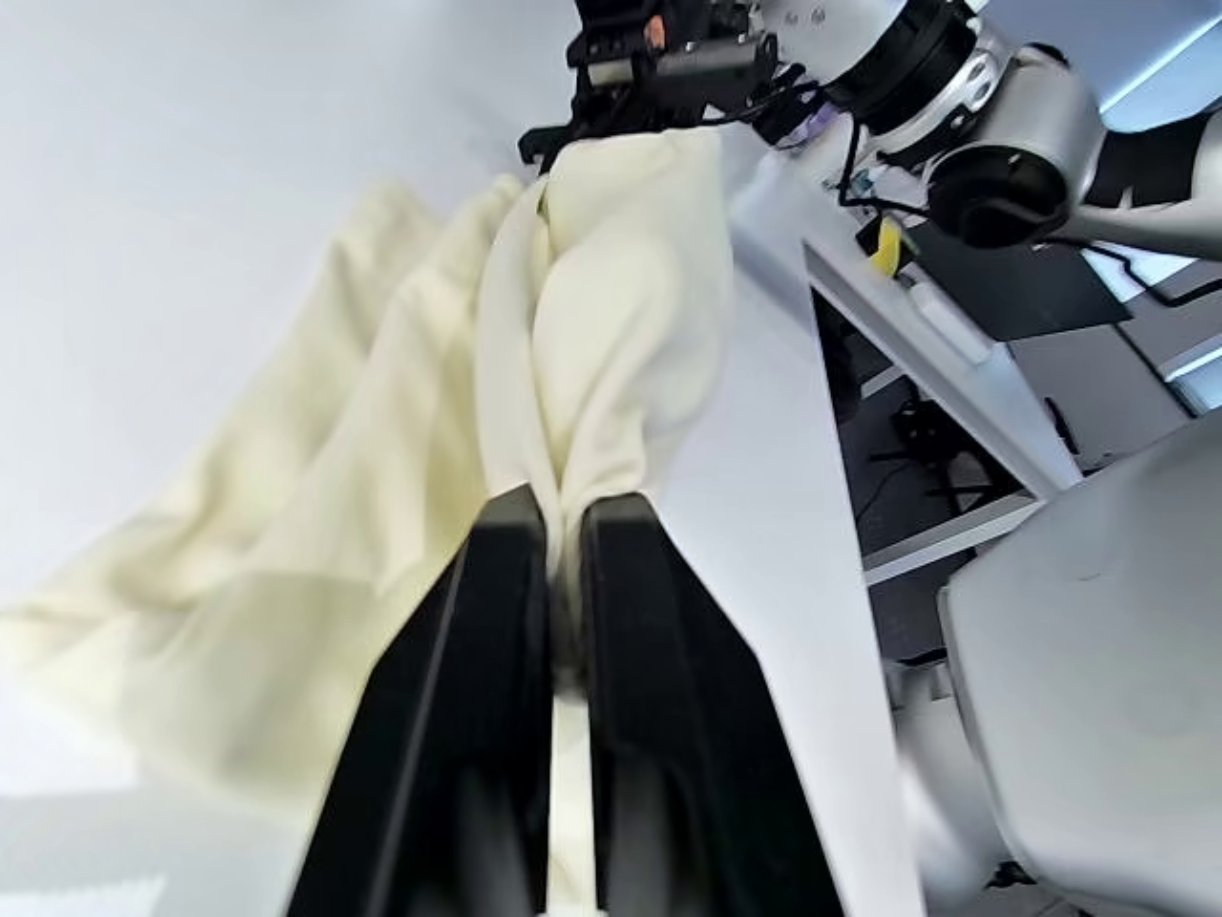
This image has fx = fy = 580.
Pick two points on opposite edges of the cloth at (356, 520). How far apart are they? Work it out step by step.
Real span ≈ 18.1 cm
Edges: (147, 759), (701, 129)
Apparent span = √((701 - 147)² + (759 - 129)²) = 839 px
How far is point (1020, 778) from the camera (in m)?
0.231
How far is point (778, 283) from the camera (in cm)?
51.0
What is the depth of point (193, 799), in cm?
11.1
